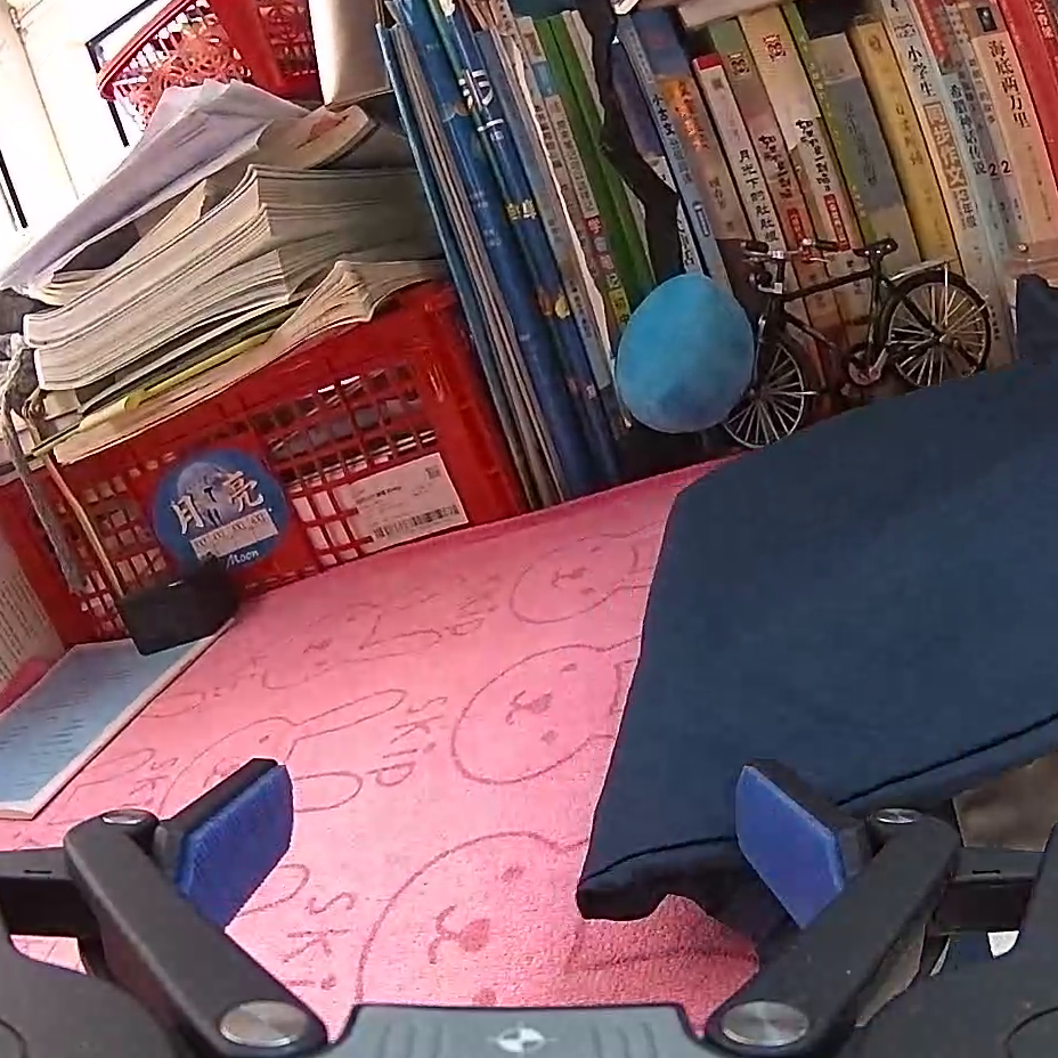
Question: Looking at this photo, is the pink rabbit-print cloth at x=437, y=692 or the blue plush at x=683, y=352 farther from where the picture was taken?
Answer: the blue plush

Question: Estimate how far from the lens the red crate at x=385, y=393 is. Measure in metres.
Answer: 0.44 metres

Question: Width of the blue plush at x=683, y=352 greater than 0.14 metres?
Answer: no

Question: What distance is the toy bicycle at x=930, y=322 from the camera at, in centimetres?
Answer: 40 centimetres

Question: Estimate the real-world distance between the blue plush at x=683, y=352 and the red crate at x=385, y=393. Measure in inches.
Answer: 6 inches

